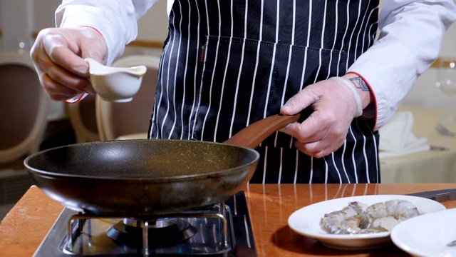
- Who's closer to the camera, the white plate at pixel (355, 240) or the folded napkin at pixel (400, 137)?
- The white plate.
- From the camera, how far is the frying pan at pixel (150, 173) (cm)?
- 123.9 cm.
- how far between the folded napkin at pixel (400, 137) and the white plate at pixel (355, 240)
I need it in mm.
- 1383 mm.
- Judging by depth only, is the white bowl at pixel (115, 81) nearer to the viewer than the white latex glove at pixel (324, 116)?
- Yes.
